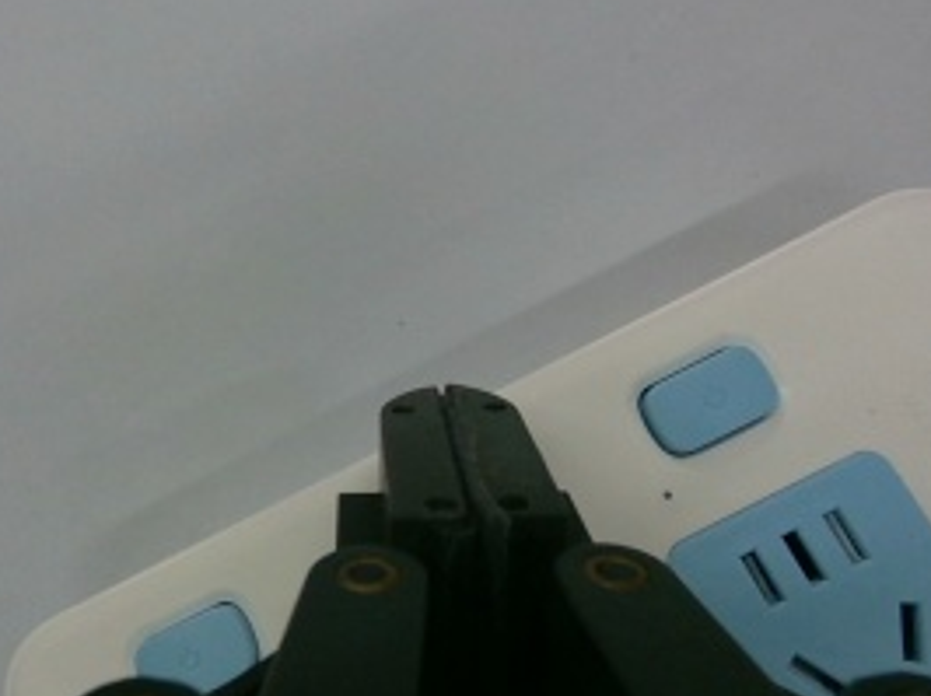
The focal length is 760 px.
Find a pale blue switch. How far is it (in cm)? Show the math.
Position in the image: (712, 396)
Opposite edges: (653, 428), (769, 371)
Apparent size = √((769 - 653)² + (428 - 371)²) = 129 px
Real size ≈ 1.9 cm
Distance from the camera = focal length · real size / apparent size = 760 · 1.9 / 129 = 11.2 cm
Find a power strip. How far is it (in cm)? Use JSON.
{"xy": [890, 344], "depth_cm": 11.0}
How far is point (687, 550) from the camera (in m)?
0.107
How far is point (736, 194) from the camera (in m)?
0.147
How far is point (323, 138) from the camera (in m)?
0.161
